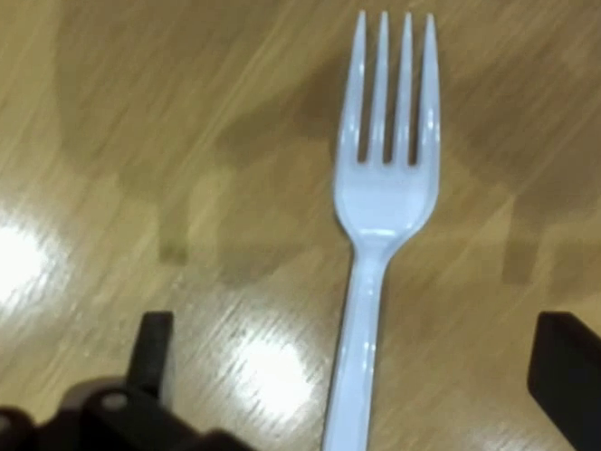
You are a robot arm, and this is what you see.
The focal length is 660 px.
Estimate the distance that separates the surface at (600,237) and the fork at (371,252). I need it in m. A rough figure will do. 0.06
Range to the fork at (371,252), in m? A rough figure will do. 0.18
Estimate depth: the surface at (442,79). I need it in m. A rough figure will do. 0.17
